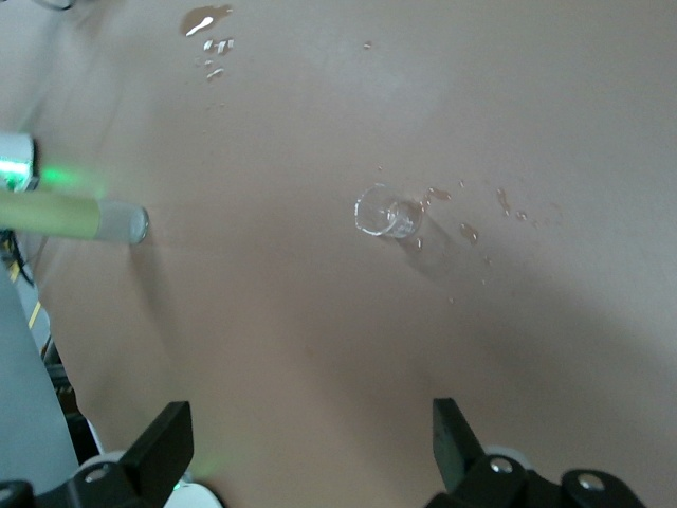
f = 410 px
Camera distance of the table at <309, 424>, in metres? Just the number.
0.509

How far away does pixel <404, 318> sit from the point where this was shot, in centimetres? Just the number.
44.6

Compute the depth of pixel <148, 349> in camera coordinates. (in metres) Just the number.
0.717

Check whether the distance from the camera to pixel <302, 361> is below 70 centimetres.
Yes.

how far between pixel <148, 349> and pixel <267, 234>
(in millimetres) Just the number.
340

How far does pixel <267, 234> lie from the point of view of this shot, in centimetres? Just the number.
57.1

